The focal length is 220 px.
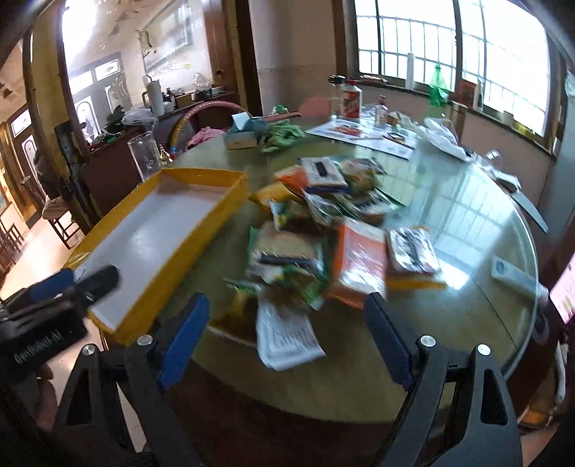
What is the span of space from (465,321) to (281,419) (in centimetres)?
26.2

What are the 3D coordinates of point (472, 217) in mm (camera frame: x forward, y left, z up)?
(341, -392, 41)

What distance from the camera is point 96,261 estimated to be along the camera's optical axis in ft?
0.944

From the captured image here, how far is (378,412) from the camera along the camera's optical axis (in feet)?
0.527

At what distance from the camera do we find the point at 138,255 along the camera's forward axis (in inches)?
11.73

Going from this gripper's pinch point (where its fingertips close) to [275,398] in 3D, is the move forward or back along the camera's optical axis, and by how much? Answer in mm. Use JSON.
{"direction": "forward", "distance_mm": 56}

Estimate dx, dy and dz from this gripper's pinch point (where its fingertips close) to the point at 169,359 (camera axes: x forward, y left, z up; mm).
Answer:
(-64, 45, -9)

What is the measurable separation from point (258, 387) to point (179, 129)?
1496mm

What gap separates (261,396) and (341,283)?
5.81 inches

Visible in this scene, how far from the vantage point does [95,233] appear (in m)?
0.289

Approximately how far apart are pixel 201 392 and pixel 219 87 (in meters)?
1.897

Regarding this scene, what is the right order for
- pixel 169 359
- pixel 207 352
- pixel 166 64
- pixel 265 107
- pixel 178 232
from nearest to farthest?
pixel 169 359
pixel 207 352
pixel 178 232
pixel 166 64
pixel 265 107

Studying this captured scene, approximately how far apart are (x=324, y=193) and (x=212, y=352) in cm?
27.1

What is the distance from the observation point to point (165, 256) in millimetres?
293

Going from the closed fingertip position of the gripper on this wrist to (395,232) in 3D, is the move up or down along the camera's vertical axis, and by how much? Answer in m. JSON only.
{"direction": "up", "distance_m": 0.042}

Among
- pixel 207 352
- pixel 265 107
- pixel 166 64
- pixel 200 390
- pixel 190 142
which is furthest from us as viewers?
pixel 265 107

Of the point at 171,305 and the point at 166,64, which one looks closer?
the point at 171,305

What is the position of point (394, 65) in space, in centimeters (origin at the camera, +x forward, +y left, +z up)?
(119.9, -87.1, 136.9)

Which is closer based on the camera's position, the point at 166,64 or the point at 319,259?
the point at 319,259

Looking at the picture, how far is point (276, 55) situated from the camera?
4.946ft

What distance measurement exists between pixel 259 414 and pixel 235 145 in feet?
1.926

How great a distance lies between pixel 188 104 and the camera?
1253 mm

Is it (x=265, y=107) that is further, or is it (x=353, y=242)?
(x=265, y=107)

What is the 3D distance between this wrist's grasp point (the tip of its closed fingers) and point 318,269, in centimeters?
11.9

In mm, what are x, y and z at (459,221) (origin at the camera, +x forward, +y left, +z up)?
(337, -344, 31)

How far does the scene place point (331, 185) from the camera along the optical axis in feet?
1.082

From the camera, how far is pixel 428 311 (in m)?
0.234
